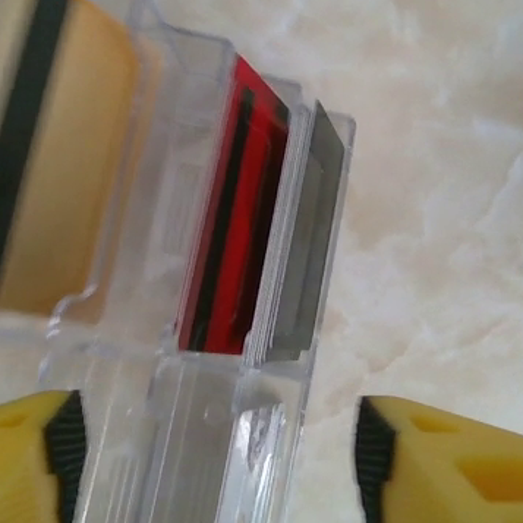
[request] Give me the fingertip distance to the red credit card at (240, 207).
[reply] About 10.0cm
